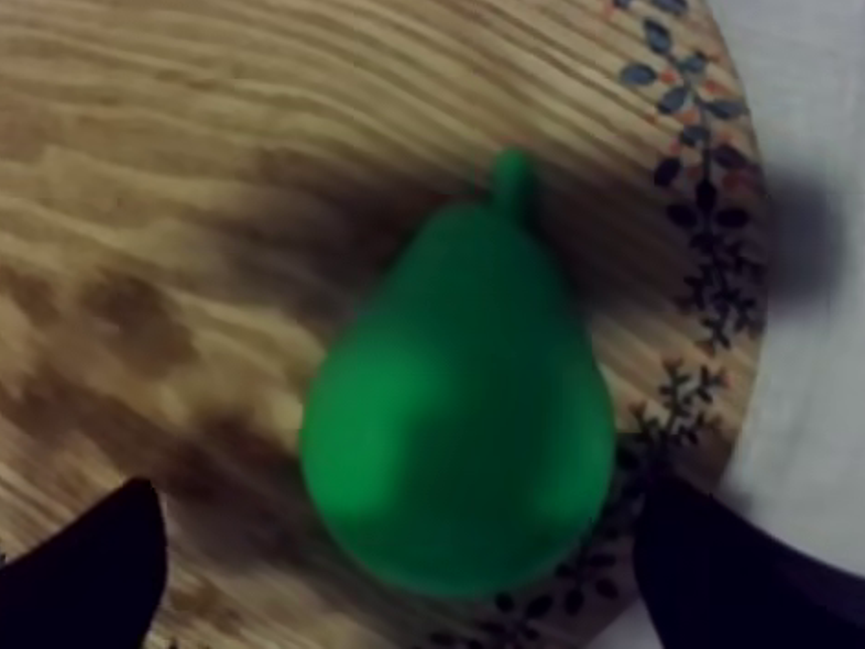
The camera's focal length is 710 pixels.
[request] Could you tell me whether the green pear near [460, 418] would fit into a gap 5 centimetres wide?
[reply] no
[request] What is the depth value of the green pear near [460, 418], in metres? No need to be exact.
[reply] 0.13 metres
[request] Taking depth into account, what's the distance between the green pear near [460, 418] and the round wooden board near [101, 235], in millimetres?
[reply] 130 millimetres
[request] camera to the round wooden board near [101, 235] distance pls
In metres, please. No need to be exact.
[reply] 0.20 metres
